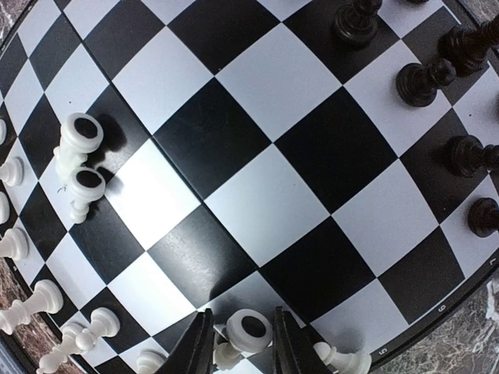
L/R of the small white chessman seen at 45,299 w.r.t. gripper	left
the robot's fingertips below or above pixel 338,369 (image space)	above
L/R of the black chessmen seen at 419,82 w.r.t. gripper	right
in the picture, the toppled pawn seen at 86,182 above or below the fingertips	above
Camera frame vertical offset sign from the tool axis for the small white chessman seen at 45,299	down
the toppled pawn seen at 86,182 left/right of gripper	left
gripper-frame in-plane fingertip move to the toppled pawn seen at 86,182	left: 0.060 m / up: 0.050 m
